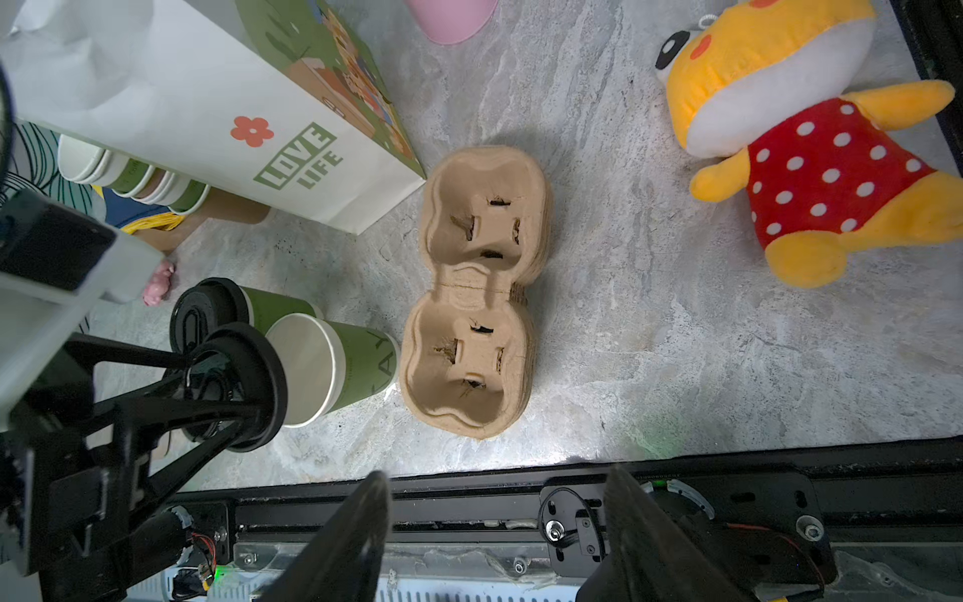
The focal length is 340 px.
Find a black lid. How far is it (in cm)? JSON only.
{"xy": [212, 304], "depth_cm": 30.4}
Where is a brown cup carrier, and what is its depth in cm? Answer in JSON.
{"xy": [486, 214], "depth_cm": 31.2}
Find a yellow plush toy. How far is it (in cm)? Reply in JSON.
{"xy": [757, 76], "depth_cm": 21.4}
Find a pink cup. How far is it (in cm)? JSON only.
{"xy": [463, 23], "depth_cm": 36.6}
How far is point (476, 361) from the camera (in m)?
0.302
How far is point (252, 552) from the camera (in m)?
0.417
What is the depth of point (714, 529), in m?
0.258
